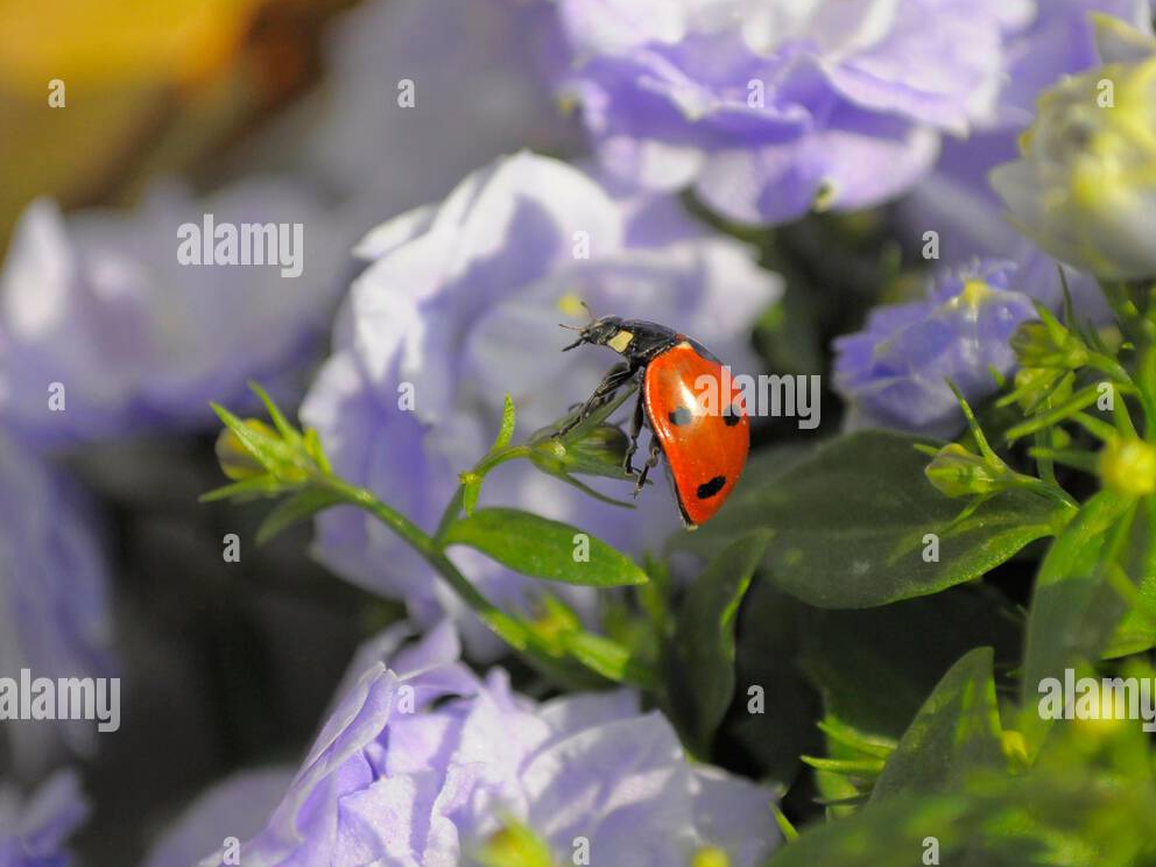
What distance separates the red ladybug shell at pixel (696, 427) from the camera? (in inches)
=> 3.1 inches
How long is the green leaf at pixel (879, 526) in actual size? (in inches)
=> 0.5 inches
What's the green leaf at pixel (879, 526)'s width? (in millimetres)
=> 6 millimetres
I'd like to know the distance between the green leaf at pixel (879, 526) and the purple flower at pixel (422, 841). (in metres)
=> 0.018 metres
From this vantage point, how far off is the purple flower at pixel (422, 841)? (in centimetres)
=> 7.4 centimetres
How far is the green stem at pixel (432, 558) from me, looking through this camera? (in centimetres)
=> 8.0 centimetres
